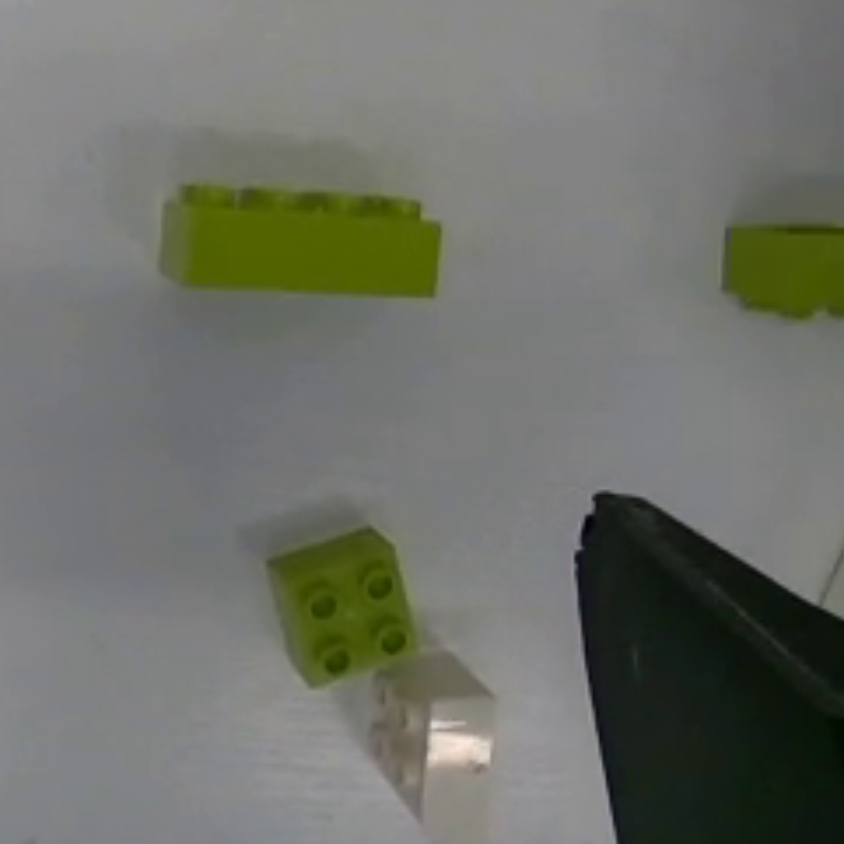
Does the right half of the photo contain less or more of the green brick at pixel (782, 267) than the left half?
more
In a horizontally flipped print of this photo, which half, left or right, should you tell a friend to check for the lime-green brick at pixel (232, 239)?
right
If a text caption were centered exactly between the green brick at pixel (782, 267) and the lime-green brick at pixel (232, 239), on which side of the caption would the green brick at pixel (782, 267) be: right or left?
right
